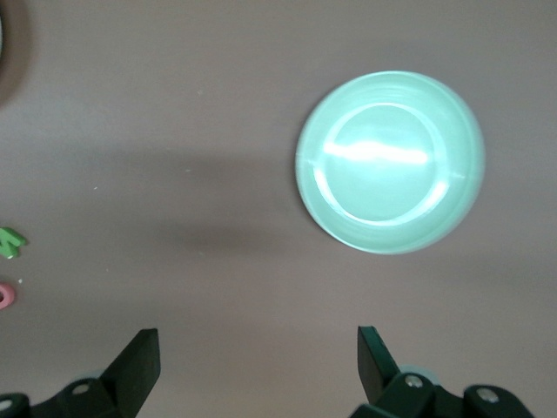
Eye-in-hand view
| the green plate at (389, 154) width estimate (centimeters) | 20.4 |
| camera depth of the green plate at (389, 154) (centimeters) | 38.2 |
